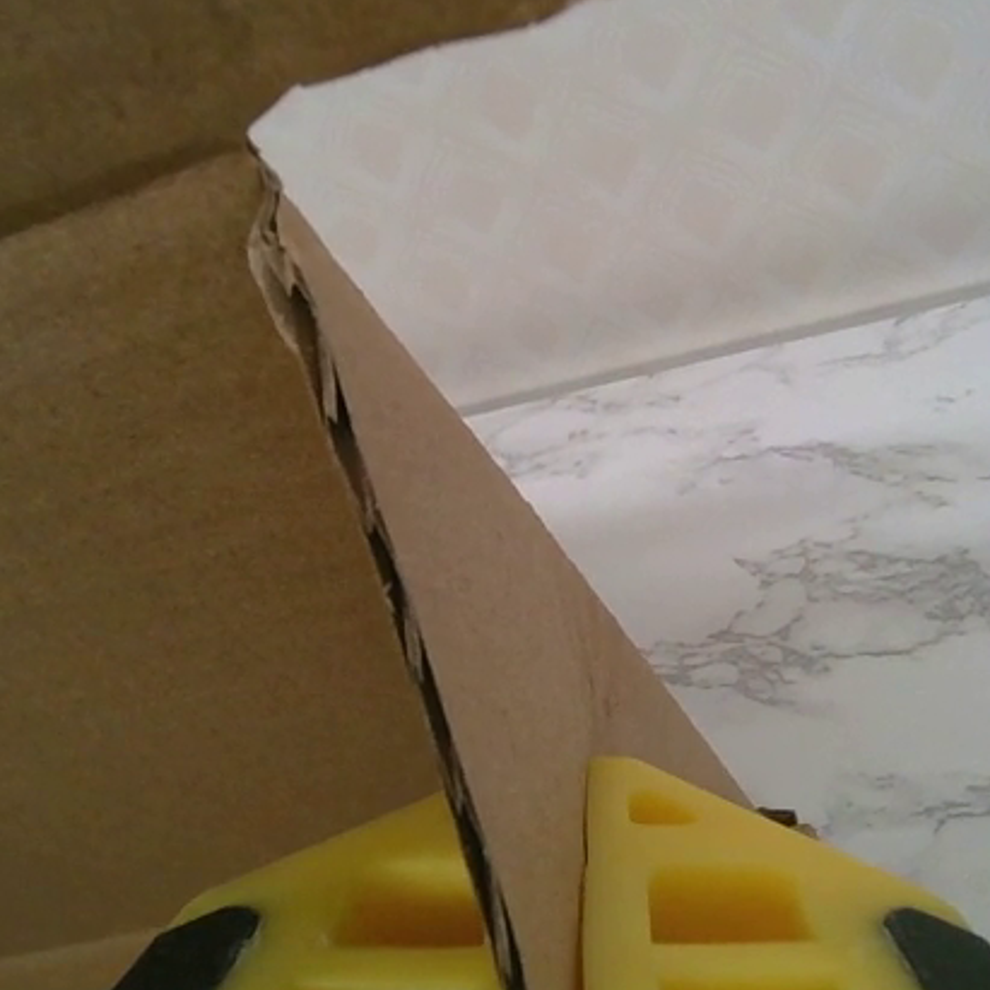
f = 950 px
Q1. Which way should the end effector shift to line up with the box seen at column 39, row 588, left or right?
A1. Left, that's it.

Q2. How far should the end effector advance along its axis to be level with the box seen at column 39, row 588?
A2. Close to 3.9 centimeters.

